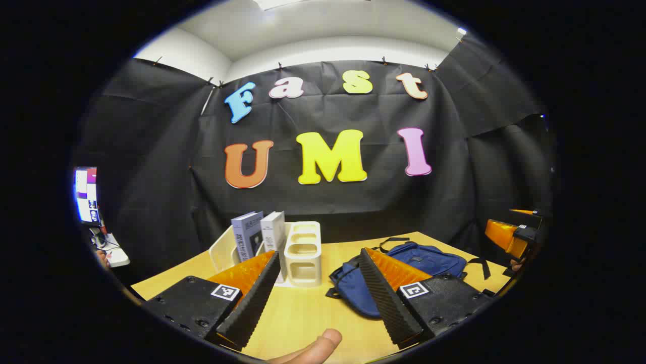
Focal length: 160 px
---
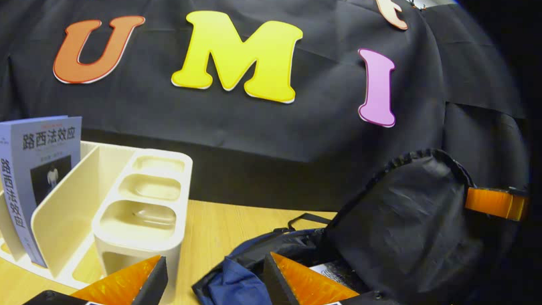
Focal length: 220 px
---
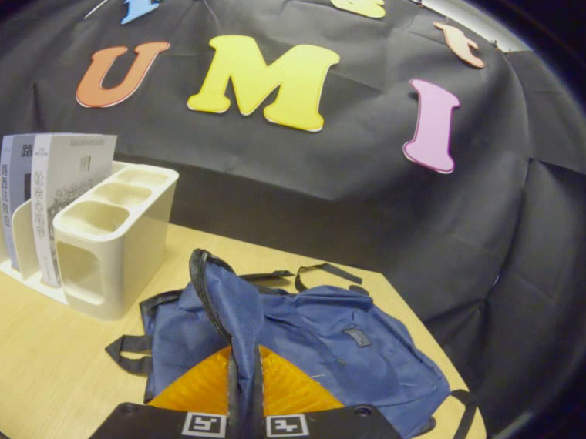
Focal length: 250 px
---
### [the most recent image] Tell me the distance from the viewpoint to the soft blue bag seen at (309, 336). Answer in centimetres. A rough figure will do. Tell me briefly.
Close to 32 centimeters.

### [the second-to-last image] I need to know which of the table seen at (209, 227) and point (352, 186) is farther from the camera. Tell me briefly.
Point (352, 186) is the more distant one.

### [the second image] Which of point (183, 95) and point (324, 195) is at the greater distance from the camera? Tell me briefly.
I'd go with point (324, 195).

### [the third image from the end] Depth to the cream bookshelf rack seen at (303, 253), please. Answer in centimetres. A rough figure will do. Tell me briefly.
Around 42 centimeters.

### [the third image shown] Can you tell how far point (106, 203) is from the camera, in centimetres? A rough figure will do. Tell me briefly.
Its depth is about 30 centimeters.

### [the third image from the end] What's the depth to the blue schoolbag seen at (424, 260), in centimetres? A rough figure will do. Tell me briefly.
The camera is 36 centimeters from the blue schoolbag seen at (424, 260).

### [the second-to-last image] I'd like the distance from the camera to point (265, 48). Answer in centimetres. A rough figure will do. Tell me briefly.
The depth is 54 centimeters.

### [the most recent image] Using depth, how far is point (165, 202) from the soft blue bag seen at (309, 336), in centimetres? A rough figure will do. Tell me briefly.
33 centimeters

